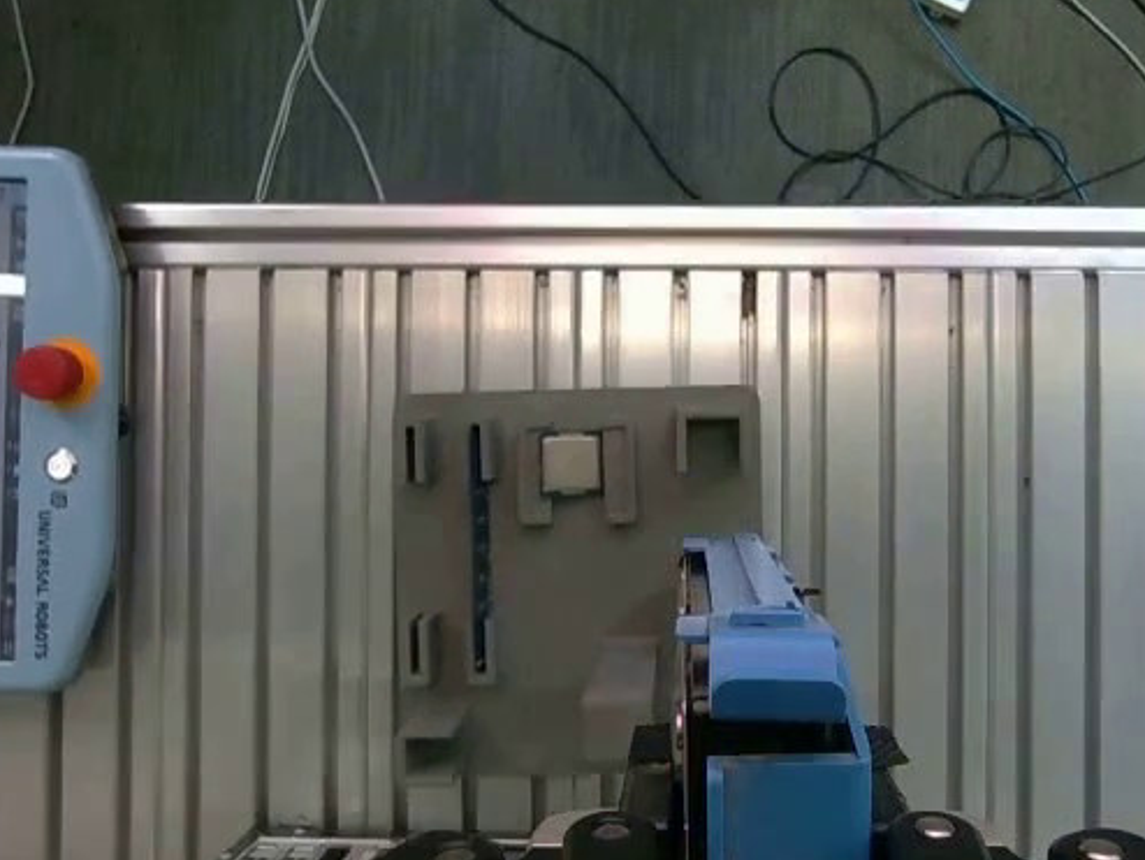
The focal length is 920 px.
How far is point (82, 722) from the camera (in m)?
0.524
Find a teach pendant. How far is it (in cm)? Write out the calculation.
Position in the image: (19, 418)
Opposite edges: (42, 149), (42, 691)
Apparent size = 691 - 149 = 542 px
Physical size ≈ 29.4 cm
Depth = focal length * physical size / apparent size = 920 * 29.4 / 542 = 49.9 cm
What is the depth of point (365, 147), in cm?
138.2
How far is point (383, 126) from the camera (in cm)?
138.3
